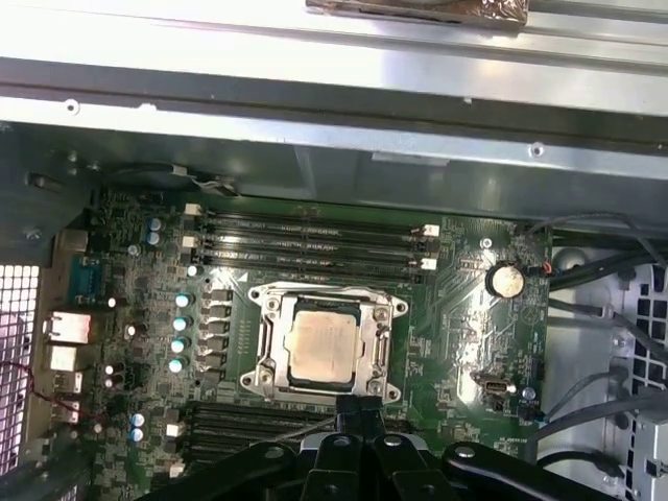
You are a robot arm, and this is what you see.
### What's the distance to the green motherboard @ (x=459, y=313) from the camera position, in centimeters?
It's 26.7 cm away.

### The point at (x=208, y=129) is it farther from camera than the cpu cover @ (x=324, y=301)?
No

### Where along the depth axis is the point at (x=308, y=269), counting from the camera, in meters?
0.264 m or so.

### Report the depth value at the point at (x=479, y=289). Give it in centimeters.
About 26.8 cm from the camera.

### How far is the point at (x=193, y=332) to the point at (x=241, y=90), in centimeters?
It comes to 18.7 cm.

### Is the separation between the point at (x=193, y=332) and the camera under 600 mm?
Yes

